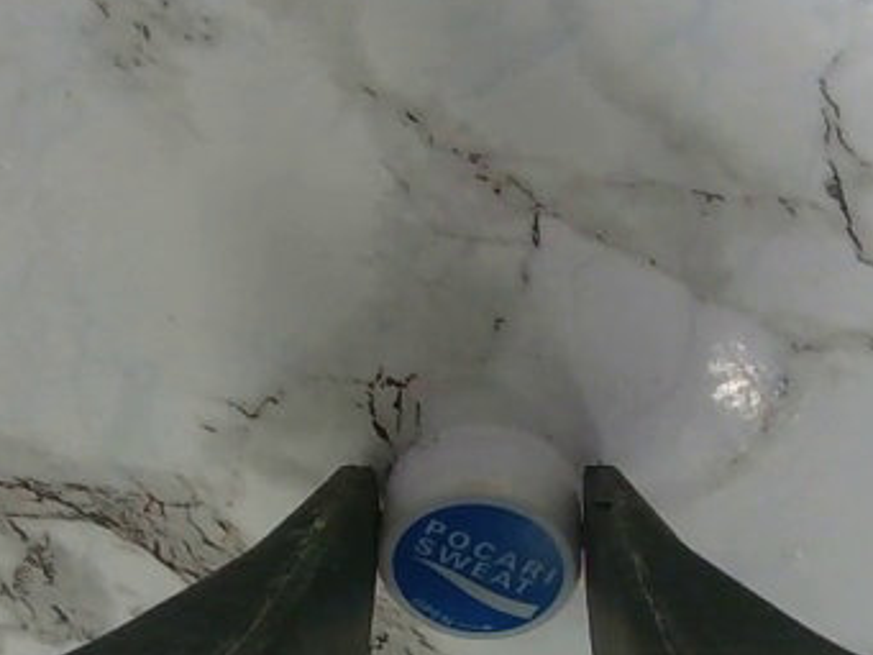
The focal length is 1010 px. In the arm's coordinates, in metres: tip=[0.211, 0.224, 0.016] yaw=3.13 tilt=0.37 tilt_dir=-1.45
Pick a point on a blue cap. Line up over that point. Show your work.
Blue cap: pixel (480, 553)
Spot straight below the gripper: (477, 491)
Error right in the image ≈ 0.001 m
Error up in the image ≈ -0.003 m
Image right, in the arm's axes = (cos(yaw), sin(yaw)) = (cos(3.13), sin(3.13)) = (-1.000, 0.012)
Image up, in the arm's axes = (-sin(yaw), cos(yaw)) = (-0.012, -1.000)
Move = error right * image right + error up * image up = 0.001 * (-1.000, 0.012) + (-0.003) * (-0.012, -1.000) = (-0.001, 0.003) m
Target = tip + move = (0.211, 0.224) + (-0.001, 0.003) = (0.210, 0.227) m
Distance to move = sqrt((-0.001)^2 + 0.003^2) = 0.003 m
Lined up before the move (within 0.02 m)? 0.003 < 0.02, so yes
